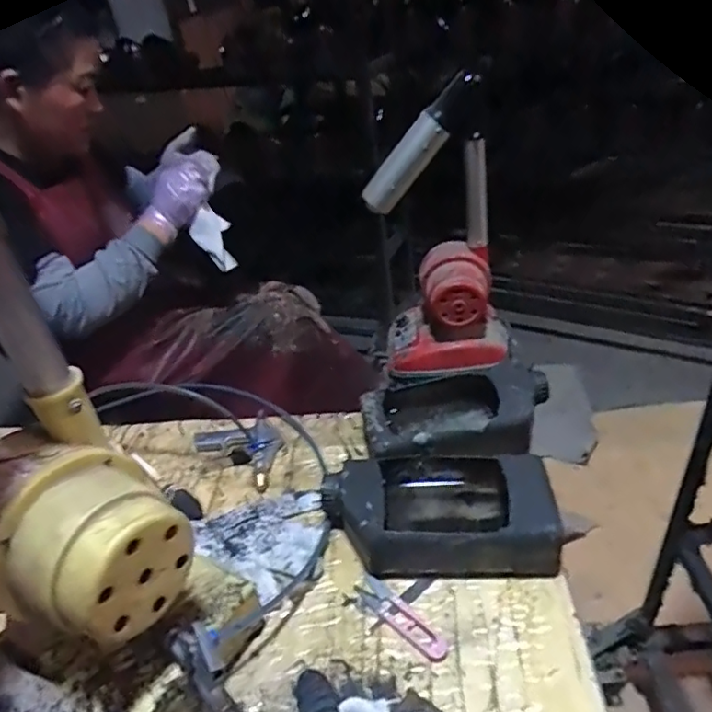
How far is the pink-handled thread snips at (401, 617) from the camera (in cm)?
51.6
